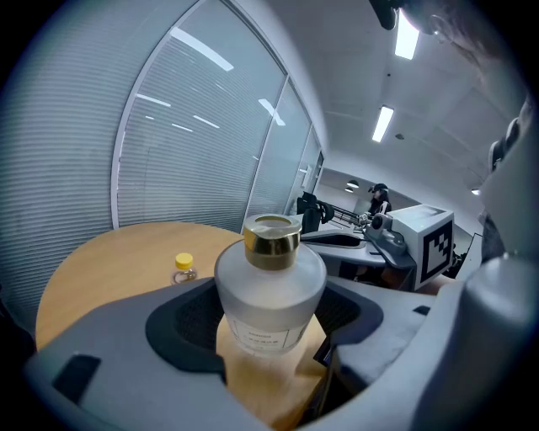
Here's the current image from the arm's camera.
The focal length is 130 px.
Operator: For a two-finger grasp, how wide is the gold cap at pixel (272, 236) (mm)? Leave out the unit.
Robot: 29
